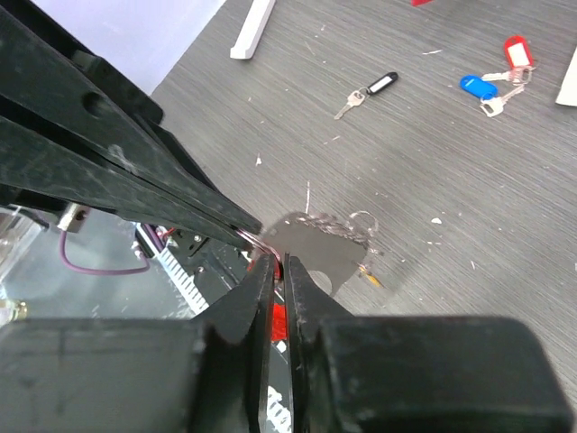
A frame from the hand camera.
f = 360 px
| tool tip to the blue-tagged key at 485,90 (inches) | 16.8 |
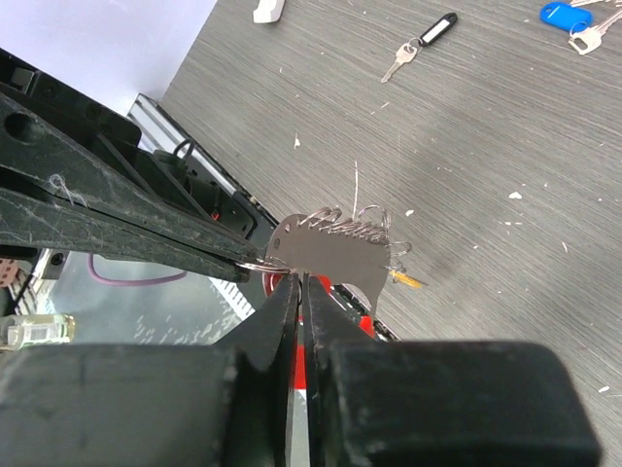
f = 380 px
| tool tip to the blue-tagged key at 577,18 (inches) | 16.0 |
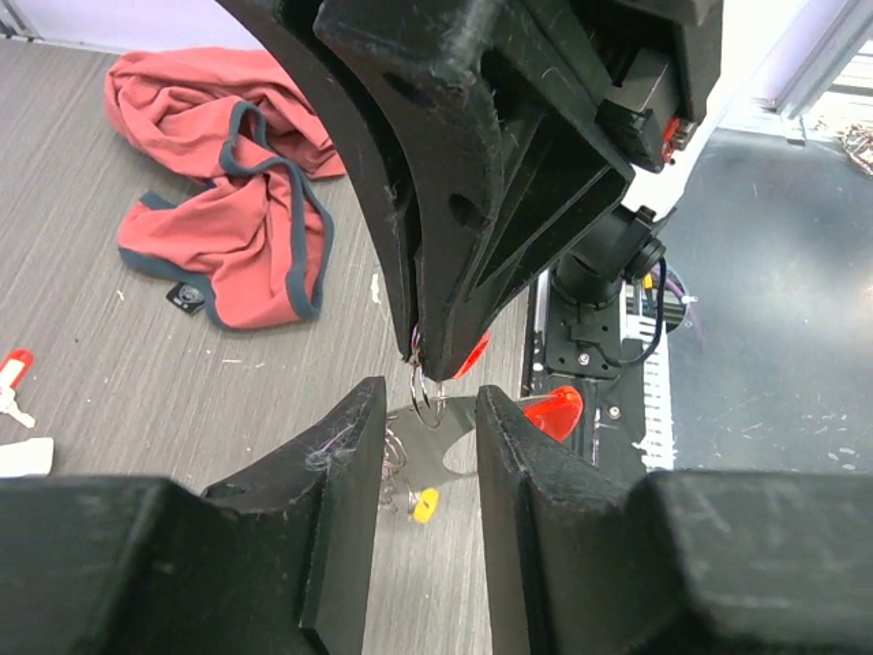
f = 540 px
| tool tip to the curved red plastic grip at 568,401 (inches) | 2.9 |
